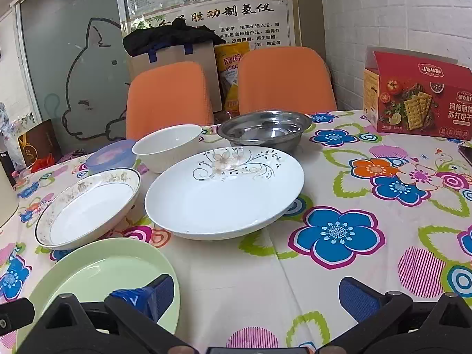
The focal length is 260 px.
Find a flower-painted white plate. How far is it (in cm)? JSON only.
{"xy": [225, 192], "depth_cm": 31.6}
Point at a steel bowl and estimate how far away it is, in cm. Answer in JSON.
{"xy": [265, 128], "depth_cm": 41.4}
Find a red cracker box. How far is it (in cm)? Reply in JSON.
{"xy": [421, 95], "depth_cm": 36.7}
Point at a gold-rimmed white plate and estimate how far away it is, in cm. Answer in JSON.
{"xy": [86, 209], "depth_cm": 32.1}
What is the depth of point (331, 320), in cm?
17.0
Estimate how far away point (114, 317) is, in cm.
7.2
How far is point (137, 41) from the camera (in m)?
0.939
